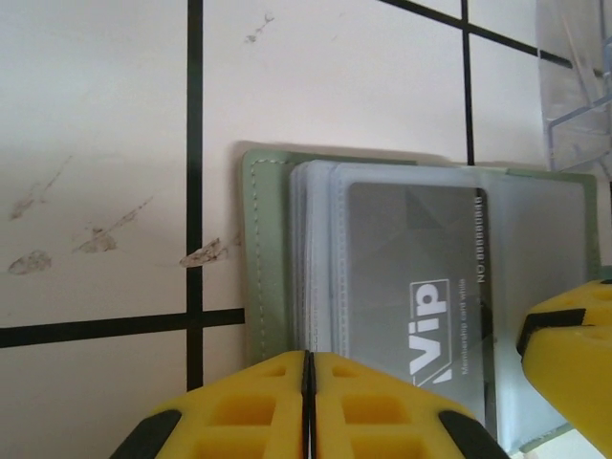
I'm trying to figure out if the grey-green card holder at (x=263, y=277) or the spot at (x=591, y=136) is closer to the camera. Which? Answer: Of the grey-green card holder at (x=263, y=277) and the spot at (x=591, y=136), the camera is closer to the grey-green card holder at (x=263, y=277).
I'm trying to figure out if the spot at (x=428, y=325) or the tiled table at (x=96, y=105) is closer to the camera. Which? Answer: Of the spot at (x=428, y=325) and the tiled table at (x=96, y=105), the camera is closer to the tiled table at (x=96, y=105).
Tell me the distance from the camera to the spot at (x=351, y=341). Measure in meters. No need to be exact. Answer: The distance between the lens and the spot at (x=351, y=341) is 0.10 meters.
